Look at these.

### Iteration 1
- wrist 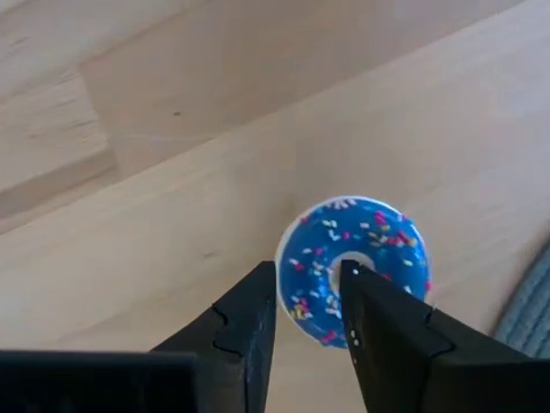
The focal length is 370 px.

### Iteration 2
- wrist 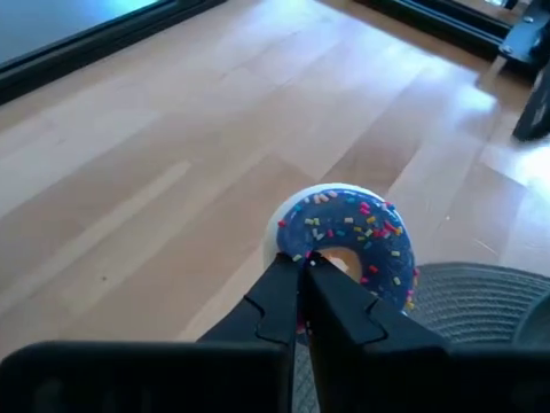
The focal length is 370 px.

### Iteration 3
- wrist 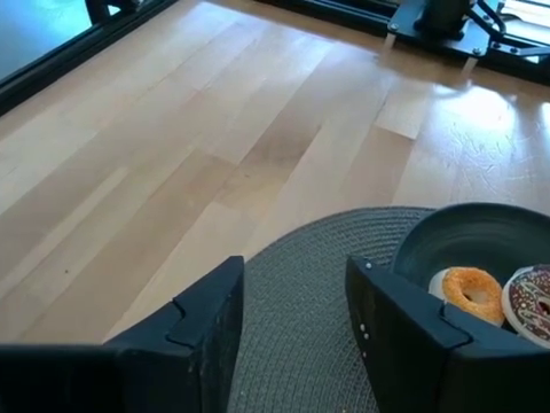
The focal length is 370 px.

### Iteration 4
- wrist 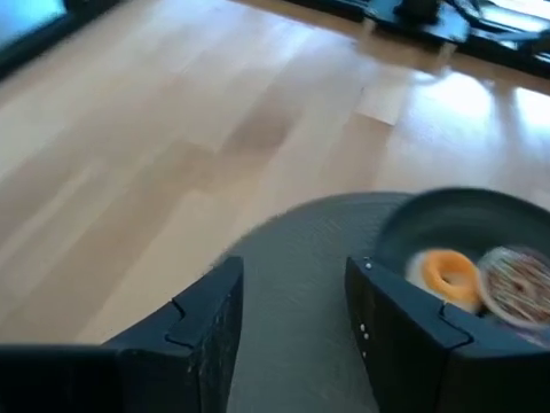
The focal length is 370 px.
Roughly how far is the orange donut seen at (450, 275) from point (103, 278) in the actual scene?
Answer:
Approx. 241 millimetres
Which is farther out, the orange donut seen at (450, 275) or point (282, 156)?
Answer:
Point (282, 156)
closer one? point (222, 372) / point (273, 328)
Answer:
Point (222, 372)
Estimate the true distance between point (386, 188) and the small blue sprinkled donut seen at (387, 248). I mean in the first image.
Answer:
Approx. 28 millimetres
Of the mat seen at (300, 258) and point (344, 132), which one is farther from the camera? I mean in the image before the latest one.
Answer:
Point (344, 132)
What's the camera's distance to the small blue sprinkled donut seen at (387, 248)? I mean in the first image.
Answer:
Approx. 106 millimetres
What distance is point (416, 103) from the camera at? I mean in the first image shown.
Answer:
Approx. 127 millimetres
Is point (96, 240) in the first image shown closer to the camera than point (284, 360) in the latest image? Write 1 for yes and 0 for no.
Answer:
1
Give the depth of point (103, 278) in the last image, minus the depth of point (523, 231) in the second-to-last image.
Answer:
-39 millimetres
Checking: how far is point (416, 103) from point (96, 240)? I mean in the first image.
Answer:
Approx. 121 millimetres
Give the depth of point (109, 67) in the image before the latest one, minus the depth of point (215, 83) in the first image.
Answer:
304 millimetres
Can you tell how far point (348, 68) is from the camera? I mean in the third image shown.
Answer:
Approx. 468 millimetres
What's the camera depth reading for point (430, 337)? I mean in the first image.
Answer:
Approx. 62 millimetres
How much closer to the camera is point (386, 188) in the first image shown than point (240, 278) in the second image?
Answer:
104 millimetres
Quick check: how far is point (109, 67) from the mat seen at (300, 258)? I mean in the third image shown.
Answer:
Approx. 331 millimetres
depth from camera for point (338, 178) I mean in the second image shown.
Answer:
Approx. 300 millimetres
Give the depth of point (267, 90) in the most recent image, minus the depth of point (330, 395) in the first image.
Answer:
280 millimetres
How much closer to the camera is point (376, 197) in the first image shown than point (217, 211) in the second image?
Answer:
134 millimetres
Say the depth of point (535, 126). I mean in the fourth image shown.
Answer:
Approx. 417 millimetres
